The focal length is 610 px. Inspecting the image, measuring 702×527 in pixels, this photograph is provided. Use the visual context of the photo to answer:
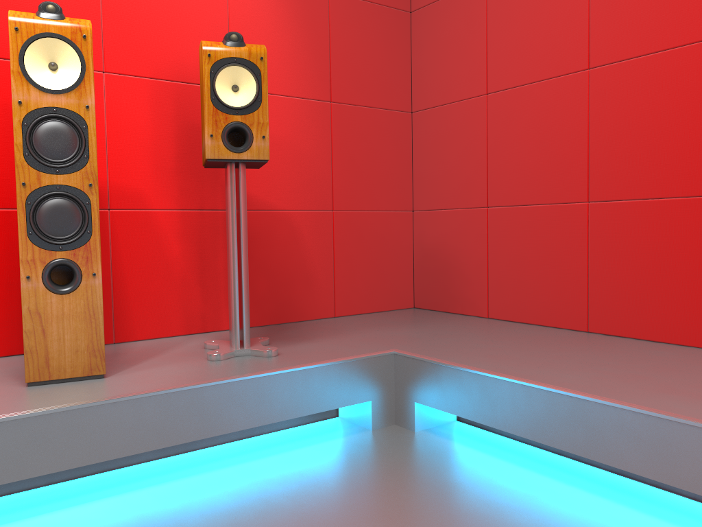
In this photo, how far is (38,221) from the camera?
1.65m

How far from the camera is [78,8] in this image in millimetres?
2162

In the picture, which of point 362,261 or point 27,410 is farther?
point 362,261

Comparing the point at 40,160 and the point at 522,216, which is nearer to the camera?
the point at 40,160

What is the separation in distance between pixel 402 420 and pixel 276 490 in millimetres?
599

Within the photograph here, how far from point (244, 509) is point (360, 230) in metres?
1.69

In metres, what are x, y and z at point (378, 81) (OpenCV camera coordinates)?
(0.13, -0.89, 2.96)

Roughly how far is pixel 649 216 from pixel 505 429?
99cm

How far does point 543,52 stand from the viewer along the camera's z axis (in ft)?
8.04

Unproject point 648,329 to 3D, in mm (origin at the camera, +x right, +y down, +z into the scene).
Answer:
(1053, 232, 2153)

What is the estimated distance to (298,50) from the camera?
2.70 m

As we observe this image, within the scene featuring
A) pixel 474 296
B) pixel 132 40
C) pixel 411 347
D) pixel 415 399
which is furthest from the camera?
pixel 474 296

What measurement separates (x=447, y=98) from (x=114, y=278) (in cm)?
170

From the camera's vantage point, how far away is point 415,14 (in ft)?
9.98

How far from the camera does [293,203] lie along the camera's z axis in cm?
271

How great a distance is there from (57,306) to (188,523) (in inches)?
27.7

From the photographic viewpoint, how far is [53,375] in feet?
5.51

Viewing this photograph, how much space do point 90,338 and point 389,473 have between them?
91 centimetres

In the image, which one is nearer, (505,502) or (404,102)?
(505,502)

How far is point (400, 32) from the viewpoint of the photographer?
3034 millimetres

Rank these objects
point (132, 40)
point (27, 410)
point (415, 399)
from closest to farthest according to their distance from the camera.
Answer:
point (27, 410) → point (415, 399) → point (132, 40)

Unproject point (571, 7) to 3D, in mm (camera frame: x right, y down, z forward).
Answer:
(848, -983, 2340)

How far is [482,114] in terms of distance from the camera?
8.94ft
